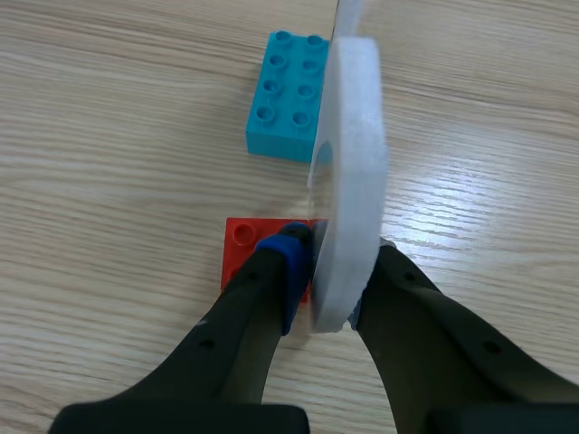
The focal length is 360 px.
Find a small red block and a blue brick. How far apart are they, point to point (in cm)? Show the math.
Small red block: at (244, 232), depth ≈ 14.5 cm
Blue brick: at (282, 122), depth ≈ 16.0 cm
Difference in the image plane ≈ 5.2 cm
Depth difference = 16.0 - 14.5 = 1.5 cm
Distance = √(difference in the image plane² + depth difference²) = √(5.2² + 1.5²) = 5.4 cm
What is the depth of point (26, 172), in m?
0.167
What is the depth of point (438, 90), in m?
0.201
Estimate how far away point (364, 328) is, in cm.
13.5
